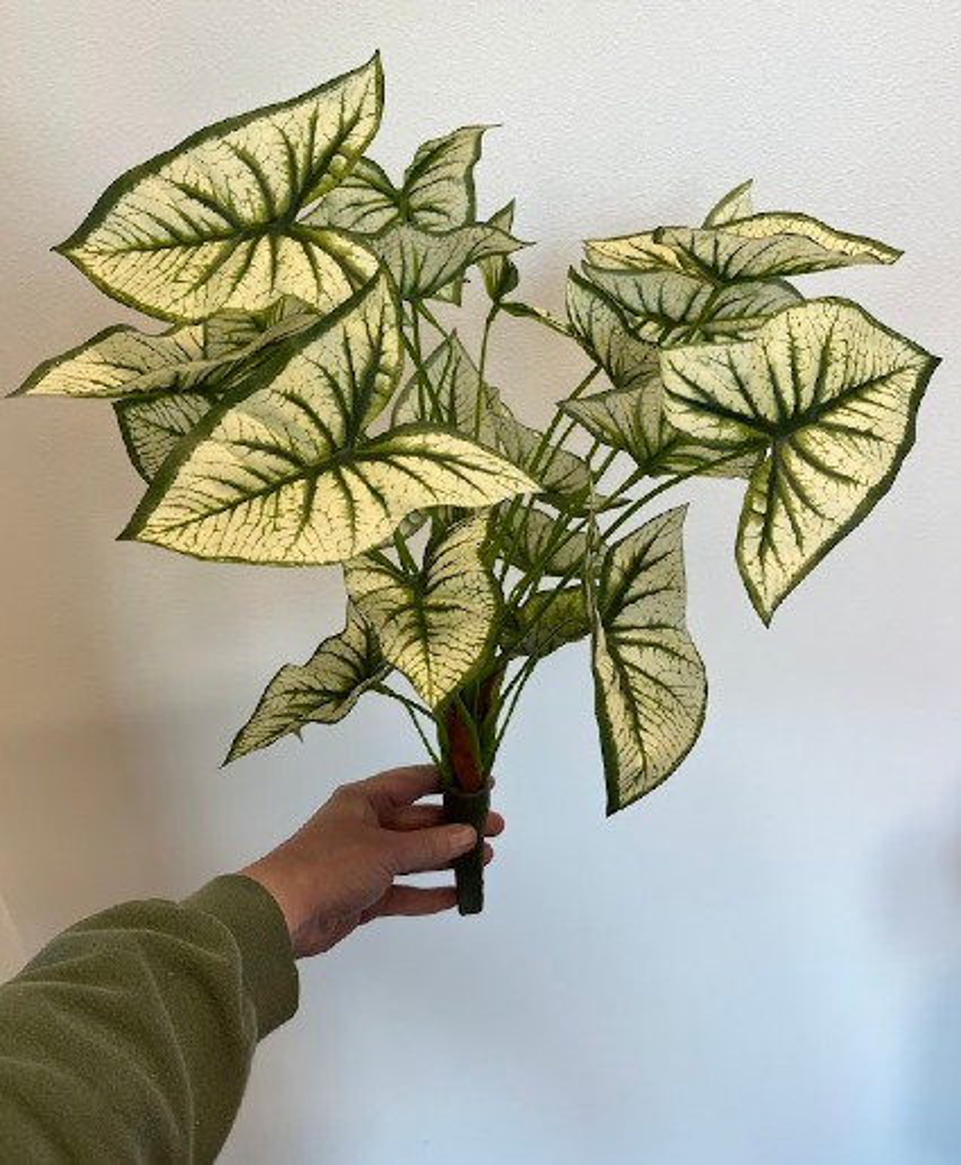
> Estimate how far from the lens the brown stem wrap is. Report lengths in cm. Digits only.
112.5
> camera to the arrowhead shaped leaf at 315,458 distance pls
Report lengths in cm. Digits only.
81.1
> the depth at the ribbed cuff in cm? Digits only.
104.2
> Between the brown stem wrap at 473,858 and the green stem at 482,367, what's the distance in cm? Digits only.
31.2
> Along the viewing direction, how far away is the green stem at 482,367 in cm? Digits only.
102.6
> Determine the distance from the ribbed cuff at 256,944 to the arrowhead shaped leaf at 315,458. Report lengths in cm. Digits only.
35.7
